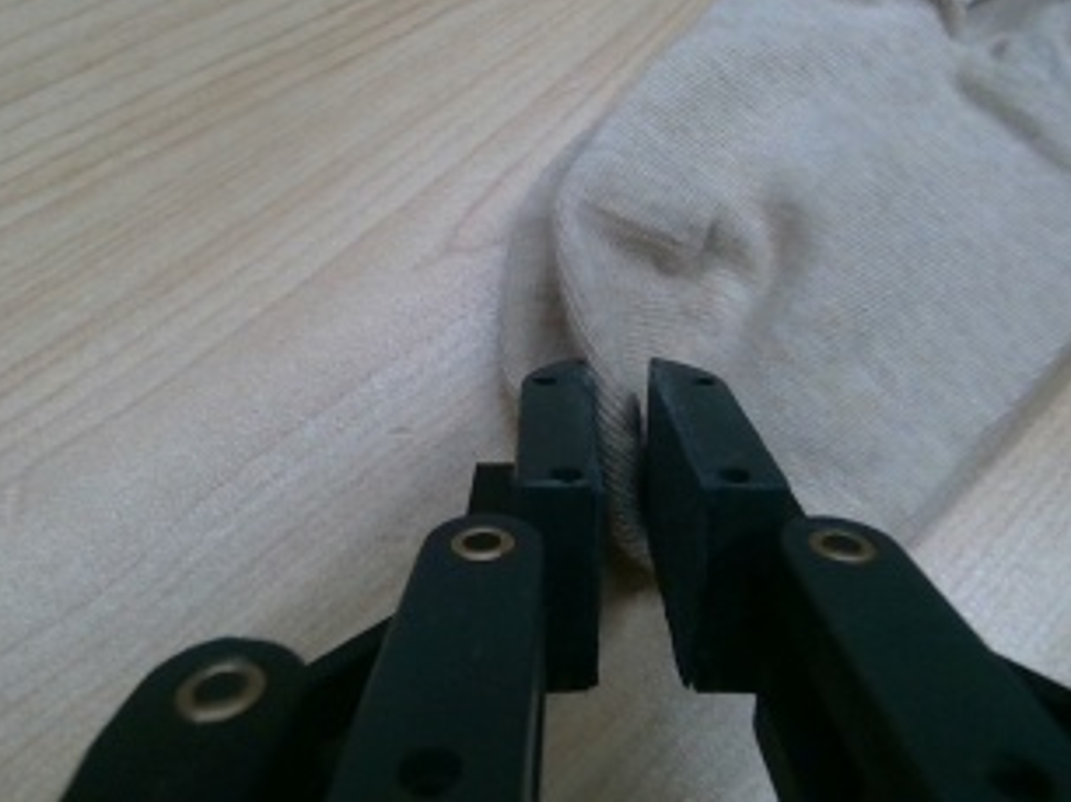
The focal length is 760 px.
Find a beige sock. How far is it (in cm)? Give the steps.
Pixel: (855, 215)
Edge pixels: (669, 52), (1031, 387)
Size in the image = sqrt((1031 - 669)^2 + (387 - 52)^2) = 493 px
Real size ≈ 8.4 cm
Distance = focal length * real size / size in the image = 760 * 8.4 / 493 = 12.9 cm
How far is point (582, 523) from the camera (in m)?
0.075
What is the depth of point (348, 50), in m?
0.148
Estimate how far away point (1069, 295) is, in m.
0.123
